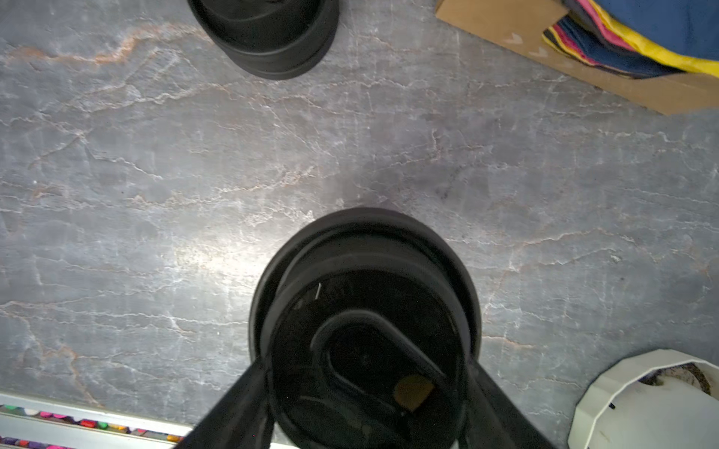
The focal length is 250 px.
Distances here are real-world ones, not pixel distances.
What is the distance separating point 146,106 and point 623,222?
0.388 meters

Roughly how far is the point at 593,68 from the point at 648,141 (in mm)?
89

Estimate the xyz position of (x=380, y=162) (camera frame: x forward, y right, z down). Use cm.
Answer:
(19.5, 1.4, -3.9)

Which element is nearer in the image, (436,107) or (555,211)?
(436,107)

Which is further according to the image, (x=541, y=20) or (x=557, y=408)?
(x=557, y=408)

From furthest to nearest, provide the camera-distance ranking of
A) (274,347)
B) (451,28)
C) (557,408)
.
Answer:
(557,408)
(451,28)
(274,347)

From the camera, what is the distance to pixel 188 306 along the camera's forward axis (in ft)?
0.665

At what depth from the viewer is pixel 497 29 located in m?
0.170

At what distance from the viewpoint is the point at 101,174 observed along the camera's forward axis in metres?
0.183

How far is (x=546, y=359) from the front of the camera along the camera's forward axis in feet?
0.769

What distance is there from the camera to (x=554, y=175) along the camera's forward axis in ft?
0.676

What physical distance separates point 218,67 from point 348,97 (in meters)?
0.092

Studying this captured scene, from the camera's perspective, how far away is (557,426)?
24.7cm

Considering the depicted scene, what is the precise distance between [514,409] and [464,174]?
0.162 m

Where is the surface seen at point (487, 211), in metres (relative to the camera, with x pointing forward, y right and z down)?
(0.207, 0.101, -0.004)

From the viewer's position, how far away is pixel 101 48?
0.170 m

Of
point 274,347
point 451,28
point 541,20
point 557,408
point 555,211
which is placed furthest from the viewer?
point 557,408

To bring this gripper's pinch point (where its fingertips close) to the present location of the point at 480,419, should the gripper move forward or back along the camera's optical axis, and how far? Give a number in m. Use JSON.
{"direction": "back", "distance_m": 0.024}

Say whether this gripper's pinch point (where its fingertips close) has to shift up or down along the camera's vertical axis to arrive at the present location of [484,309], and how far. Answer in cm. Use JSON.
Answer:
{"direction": "down", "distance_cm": 2.6}

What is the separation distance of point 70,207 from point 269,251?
0.145 m

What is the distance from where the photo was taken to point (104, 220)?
0.188m

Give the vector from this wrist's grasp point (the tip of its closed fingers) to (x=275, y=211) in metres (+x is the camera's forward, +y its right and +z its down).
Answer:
(0.101, -0.067, -0.054)

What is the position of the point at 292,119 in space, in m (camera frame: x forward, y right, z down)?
(0.185, -0.052, -0.067)

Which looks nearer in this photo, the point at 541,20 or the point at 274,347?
the point at 274,347

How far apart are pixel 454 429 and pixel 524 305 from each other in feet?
0.598

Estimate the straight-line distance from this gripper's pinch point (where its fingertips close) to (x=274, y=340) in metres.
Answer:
0.032

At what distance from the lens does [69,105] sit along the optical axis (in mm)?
174
